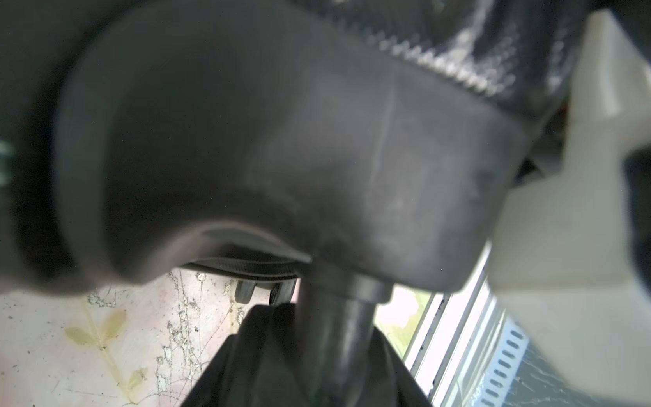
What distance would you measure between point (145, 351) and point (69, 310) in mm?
71

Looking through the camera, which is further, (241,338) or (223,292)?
(223,292)

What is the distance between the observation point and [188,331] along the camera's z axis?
23.2 cm

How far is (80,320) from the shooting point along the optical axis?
8.31 inches

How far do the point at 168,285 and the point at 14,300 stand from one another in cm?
12.2

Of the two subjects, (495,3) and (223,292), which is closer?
(495,3)

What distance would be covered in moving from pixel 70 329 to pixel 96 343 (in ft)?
0.08

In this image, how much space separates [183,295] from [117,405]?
106 millimetres

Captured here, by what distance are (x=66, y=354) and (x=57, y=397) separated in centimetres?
3.6

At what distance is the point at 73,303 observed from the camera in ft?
0.69

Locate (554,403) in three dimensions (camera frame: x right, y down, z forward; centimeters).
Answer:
(25.9, 21.3, 32.1)

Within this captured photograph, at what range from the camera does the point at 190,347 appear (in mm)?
233

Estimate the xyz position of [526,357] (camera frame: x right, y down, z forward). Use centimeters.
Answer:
(22.2, 16.1, 31.2)

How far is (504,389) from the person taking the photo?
0.31 meters

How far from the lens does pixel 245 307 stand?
0.24 m

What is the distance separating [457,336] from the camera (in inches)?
11.69

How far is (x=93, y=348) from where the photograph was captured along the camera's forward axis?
214 millimetres

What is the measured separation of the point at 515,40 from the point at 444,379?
0.33m

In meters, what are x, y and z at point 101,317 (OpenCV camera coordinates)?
(-0.196, 0.094, 0.215)

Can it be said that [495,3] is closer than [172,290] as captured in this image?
Yes

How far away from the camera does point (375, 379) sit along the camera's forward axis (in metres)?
0.06
